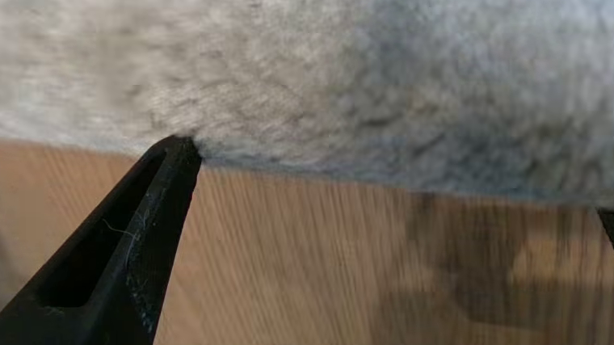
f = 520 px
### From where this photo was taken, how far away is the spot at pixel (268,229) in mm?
about 240 millimeters

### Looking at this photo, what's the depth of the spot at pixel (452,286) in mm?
about 211 millimeters

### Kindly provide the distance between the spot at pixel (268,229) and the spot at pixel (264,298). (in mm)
about 43 millimeters

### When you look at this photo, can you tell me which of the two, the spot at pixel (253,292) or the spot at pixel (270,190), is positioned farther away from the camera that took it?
the spot at pixel (253,292)

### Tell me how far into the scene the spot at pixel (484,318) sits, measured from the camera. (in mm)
about 210 millimeters

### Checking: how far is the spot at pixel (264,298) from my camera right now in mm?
about 262 millimeters

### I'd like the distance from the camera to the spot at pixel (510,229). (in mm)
about 189 millimeters

